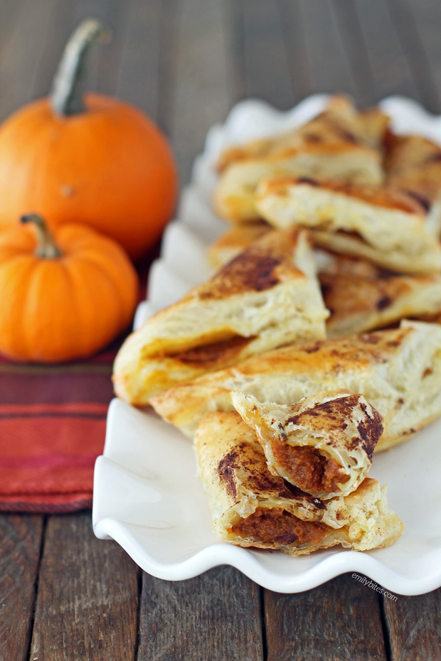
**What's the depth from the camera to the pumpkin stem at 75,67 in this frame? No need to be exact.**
Roughly 0.57 meters.

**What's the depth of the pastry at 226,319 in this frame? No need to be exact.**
Roughly 0.44 meters.

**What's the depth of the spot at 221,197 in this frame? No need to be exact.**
Roughly 0.56 meters.

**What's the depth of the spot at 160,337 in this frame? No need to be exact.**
Roughly 0.44 meters.

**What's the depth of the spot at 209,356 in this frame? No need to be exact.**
Roughly 0.44 meters.

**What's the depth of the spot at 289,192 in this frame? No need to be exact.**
Roughly 0.50 meters.

